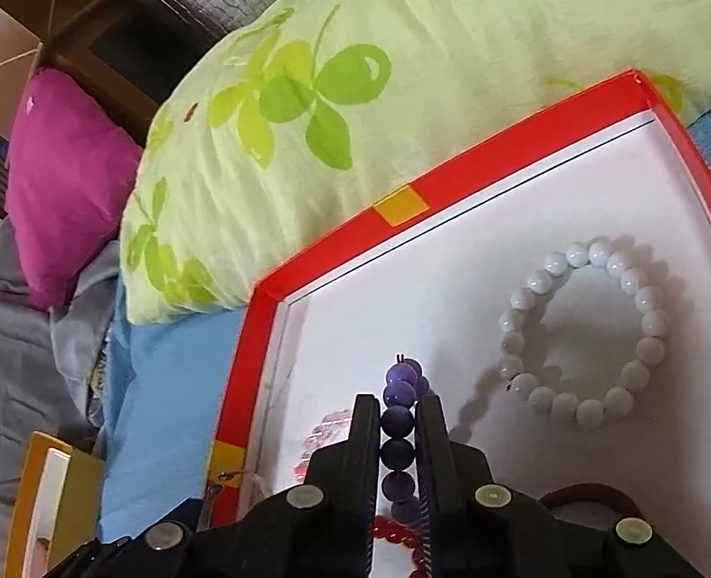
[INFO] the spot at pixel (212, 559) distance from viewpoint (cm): 6.5
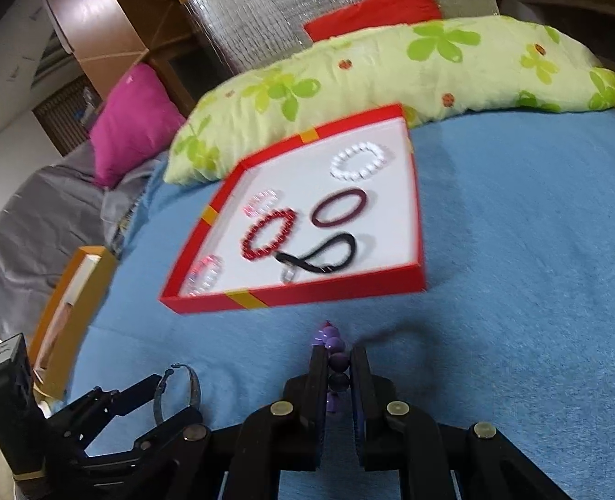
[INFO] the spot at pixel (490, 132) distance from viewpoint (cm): 25.8
